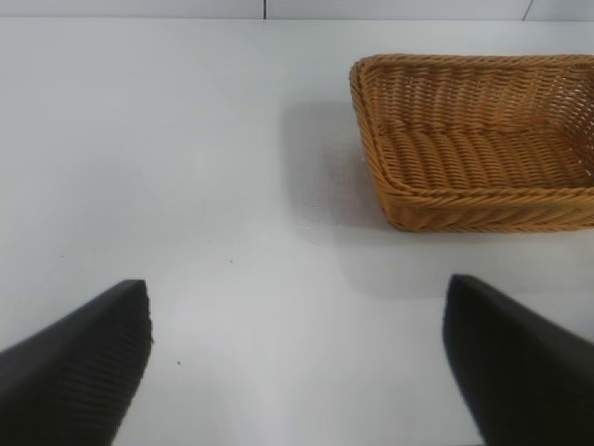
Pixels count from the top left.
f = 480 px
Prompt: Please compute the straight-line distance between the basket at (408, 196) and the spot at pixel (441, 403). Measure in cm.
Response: around 15.6cm

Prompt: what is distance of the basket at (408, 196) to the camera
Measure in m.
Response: around 0.372m

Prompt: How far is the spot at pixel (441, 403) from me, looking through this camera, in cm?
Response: around 35.9cm

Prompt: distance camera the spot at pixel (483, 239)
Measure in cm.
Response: around 45.6cm

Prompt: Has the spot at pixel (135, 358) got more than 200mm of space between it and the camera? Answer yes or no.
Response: no

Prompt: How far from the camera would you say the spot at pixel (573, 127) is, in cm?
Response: around 52.2cm

